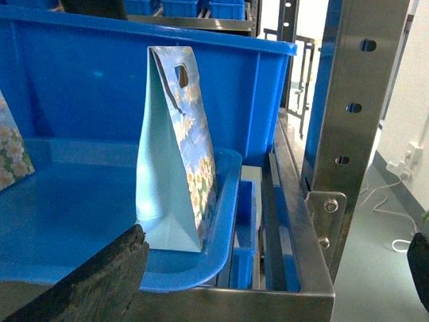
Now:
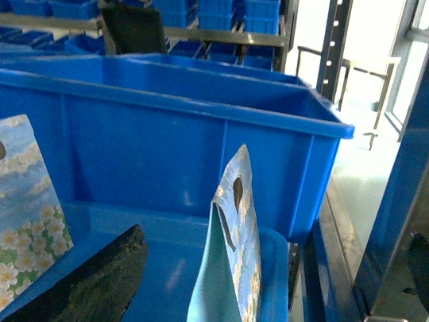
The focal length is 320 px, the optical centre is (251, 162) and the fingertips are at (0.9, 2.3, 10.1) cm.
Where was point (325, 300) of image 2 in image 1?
[274, 185]
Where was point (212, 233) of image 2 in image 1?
[151, 80]
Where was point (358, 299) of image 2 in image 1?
[303, 186]
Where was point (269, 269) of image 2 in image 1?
[224, 174]
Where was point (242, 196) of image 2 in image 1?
[188, 84]
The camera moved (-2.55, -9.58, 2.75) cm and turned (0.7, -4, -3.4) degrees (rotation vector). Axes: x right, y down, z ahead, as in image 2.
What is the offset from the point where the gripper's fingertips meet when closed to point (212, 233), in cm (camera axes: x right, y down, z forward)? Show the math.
Match in image 1: (151, 80)
Lens distortion: small
Corrected for the turn = (151, 80) rotated by (-0.7, 4, 3.4) degrees = (180, 81)
Disparity in y = 81 - 233 = -152 px
Pixels from centre = 81 - 162 = -81 px
Depth = (focal length * move down - pixels from centre * move ahead) / disparity = (320 * (-9.58) - (-81) * 2.75) / (-152) = (-3065.6 - (-222.75)) / (-152) = -2842.85 / (-152) = 18.7 cm
Right of the camera = (x - centre x) * depth / focal length = (212 - 251) * 18.7 / 320 = -2.3 cm
Down from the camera = (y - centre y) * depth / focal length = (233 - 162) * 18.7 / 320 = 4.1 cm
Offset = (right, down, depth) - fingertips = (-2.3, 4.1, 18.7) - (0.9, 2.3, 10.1) = (-3.2, 1.8, 8.6) cm
Is that point where the fingertips would close? no
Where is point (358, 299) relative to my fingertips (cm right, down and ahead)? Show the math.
Match in image 1: (303, 186)
Lens distortion: small
Corrected for the turn = (303, 186) rotated by (-0.7, 4, 3.4) degrees = (325, 194)
Disparity in y = 194 - 299 = -105 px
Pixels from centre = 194 - 162 = 32 px
Depth = (focal length * move down - pixels from centre * move ahead) / disparity = (320 * (-9.58) - 32 * 2.75) / (-105) = (-3065.6 - 88) / (-105) = -3153.6 / (-105) = 30.0 cm
Right of the camera: about 10.2 cm
Down from the camera: about 13.0 cm
Offset = (right, down, depth) - fingertips = (10.2, 13.0, 30.0) - (0.9, 2.3, 10.1) = (9.3, 10.7, 19.9) cm
Is that point where the fingertips would close? no
